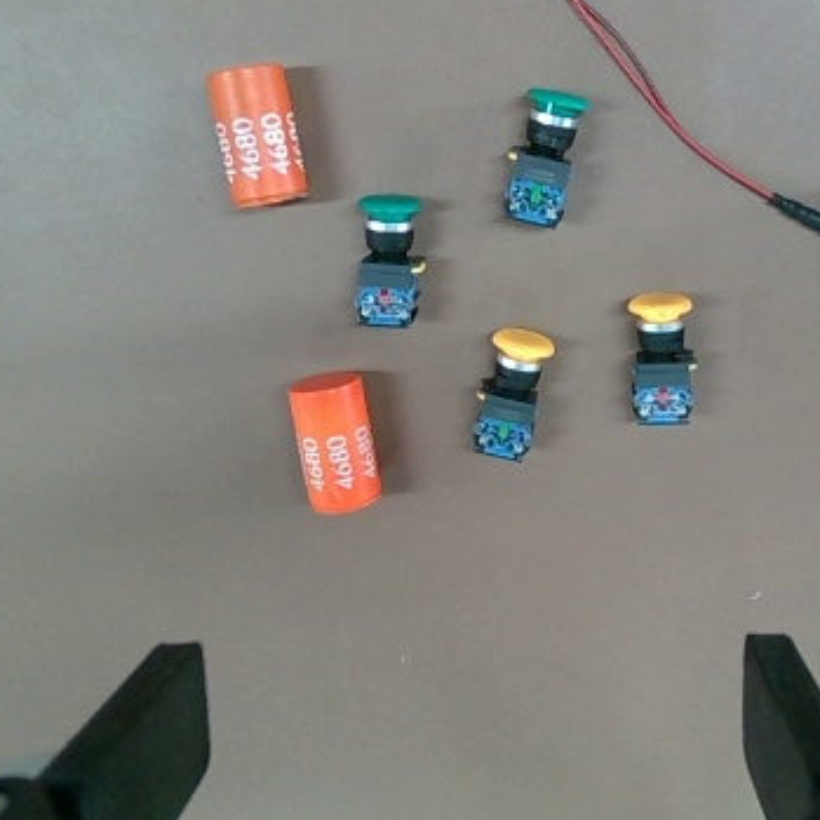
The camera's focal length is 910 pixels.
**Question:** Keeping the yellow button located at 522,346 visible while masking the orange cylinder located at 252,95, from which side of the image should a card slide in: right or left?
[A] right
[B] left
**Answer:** [B] left

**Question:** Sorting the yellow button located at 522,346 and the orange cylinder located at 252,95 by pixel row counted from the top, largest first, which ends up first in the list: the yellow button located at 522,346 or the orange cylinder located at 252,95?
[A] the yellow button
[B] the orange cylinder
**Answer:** [A] the yellow button

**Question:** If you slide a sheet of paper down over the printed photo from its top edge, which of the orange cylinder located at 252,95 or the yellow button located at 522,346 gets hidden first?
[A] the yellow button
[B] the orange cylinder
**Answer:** [B] the orange cylinder

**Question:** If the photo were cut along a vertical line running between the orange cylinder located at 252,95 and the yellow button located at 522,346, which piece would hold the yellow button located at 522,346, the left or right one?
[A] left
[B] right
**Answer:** [B] right

